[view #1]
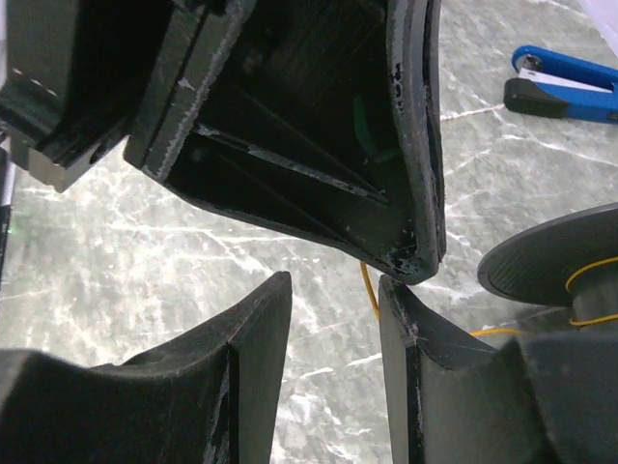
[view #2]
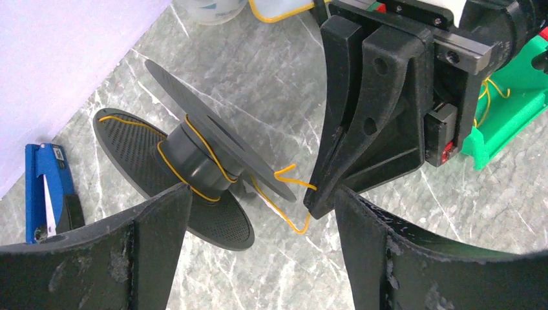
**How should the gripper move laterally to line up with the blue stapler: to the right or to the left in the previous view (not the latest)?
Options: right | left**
right

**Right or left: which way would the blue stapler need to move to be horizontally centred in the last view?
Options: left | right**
right

